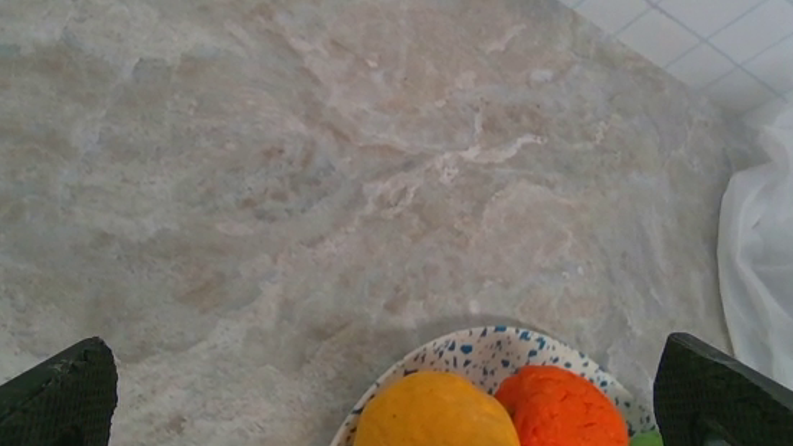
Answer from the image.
the plate located at (474, 340) depth along approach from the gripper tips ... 144 mm
the plate located at (474, 340) lateral side relative to the gripper ... right
